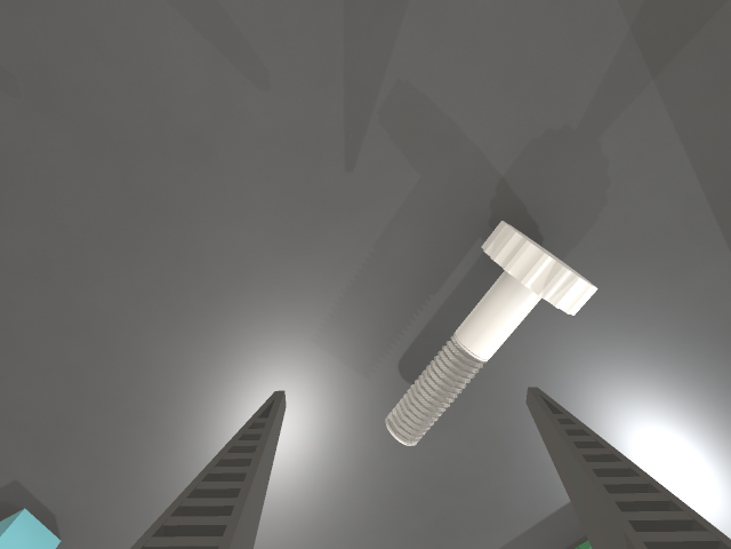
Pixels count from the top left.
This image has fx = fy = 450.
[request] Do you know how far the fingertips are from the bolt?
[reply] ~5.7 cm
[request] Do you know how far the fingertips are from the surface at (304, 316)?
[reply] ~8.7 cm
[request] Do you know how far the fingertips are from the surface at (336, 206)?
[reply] ~9.5 cm
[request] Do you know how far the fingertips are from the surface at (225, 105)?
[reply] ~14.3 cm
